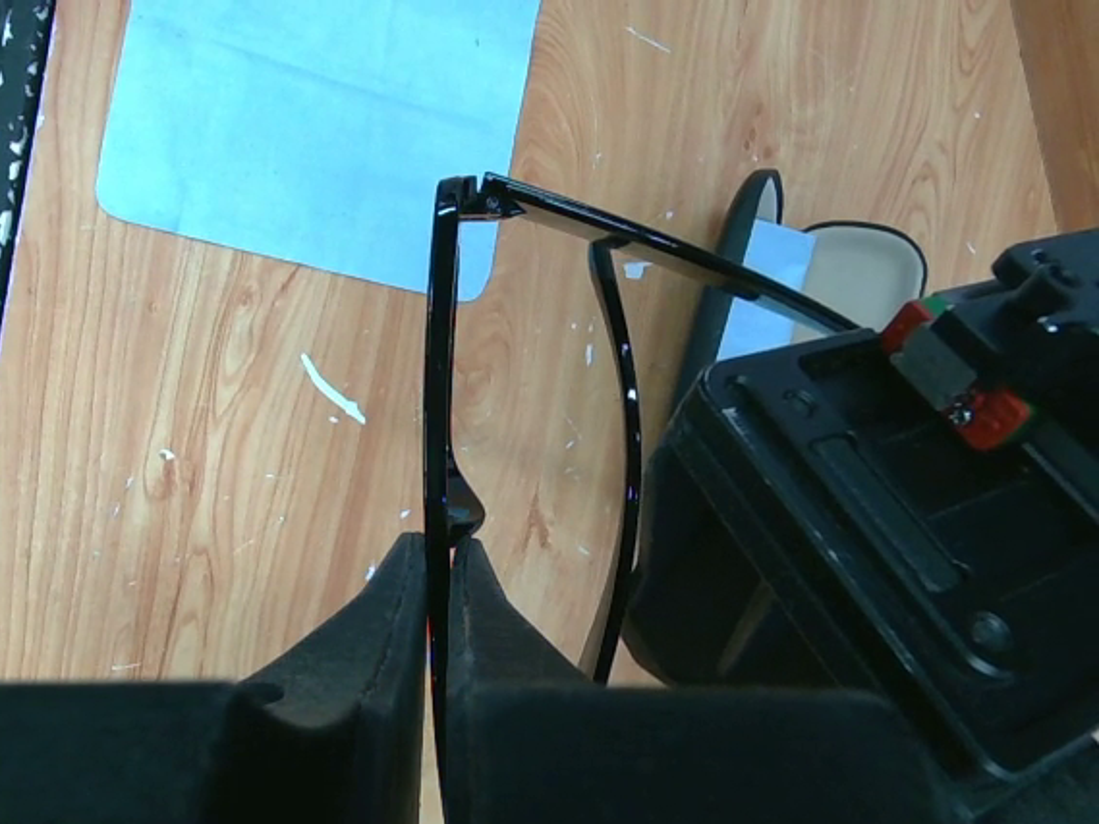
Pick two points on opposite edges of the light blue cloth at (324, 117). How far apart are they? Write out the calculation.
Physical size ~ 14.1 cm
Edges: (117, 78), (510, 152)
Size in the image = sqrt((510 - 117)**2 + (152 - 78)**2) = 400 px
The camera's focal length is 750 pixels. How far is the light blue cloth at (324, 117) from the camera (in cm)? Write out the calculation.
Depth = focal length * physical size / size in the image = 750 * 14.1 / 400 = 26.4 cm
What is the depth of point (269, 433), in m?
0.275
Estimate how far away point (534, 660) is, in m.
0.086
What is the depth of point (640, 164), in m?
0.313
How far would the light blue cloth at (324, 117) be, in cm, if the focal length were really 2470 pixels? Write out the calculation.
Depth = focal length * physical size / size in the image = 2470 * 14.1 / 400 = 87.1 cm
